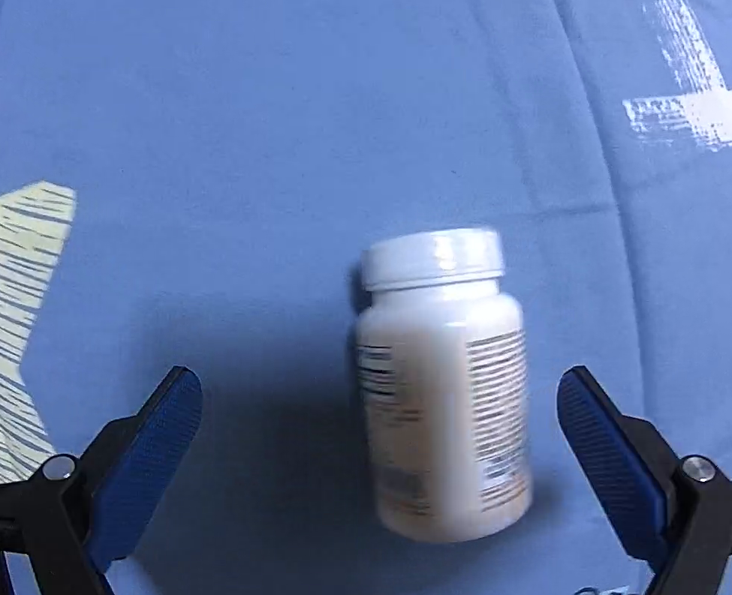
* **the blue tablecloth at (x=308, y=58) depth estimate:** 5.9 in
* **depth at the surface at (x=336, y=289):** 6.0 in
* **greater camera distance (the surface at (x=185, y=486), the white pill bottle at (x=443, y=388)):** the surface at (x=185, y=486)
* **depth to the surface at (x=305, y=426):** 6.0 in
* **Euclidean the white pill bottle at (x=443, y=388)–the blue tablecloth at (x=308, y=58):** 4.8 in
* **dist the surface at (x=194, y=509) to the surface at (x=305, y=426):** 2.2 in
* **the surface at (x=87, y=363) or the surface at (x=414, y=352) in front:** the surface at (x=414, y=352)
